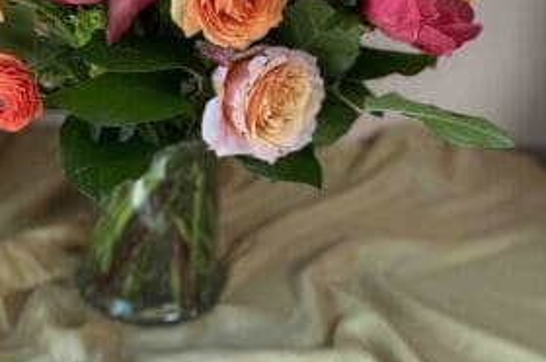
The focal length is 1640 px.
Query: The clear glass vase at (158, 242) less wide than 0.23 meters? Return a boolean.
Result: true
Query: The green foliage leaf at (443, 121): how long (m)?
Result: 0.11 meters
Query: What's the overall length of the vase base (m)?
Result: 0.11 meters
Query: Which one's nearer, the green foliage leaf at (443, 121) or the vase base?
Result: the green foliage leaf
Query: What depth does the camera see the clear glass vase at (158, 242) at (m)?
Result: 1.39 meters
